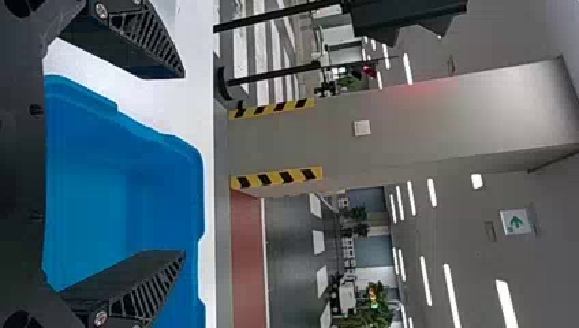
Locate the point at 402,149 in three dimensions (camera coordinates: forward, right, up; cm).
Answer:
(228.8, 83.9, 10.2)

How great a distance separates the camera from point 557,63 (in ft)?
7.22

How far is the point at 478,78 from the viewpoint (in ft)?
7.55

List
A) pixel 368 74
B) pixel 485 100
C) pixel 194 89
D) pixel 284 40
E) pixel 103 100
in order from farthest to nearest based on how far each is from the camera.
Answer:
pixel 368 74
pixel 284 40
pixel 485 100
pixel 194 89
pixel 103 100

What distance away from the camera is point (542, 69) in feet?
7.26

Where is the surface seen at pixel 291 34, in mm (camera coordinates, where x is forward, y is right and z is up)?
(7204, -51, 3121)

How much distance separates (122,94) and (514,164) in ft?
9.68

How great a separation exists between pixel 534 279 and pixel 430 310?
12.382 feet

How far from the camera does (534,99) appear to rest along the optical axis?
2.17m

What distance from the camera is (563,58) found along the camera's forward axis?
2223 mm

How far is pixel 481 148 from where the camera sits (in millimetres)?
2166

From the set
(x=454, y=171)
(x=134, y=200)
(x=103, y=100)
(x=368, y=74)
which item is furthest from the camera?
(x=368, y=74)

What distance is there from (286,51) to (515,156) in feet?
15.92

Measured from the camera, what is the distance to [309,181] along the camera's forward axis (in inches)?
96.89

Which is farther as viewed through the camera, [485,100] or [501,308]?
[501,308]

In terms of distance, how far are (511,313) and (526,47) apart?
8.960 ft

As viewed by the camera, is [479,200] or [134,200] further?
[479,200]

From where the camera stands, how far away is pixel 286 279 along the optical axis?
389.5 cm

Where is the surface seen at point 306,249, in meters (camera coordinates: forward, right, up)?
(5.691, 0.248, -1.663)

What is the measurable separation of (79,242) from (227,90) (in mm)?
2516

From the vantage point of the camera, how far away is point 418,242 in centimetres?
635.8

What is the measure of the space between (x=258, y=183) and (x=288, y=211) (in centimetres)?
222.5

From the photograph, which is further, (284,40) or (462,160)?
(284,40)
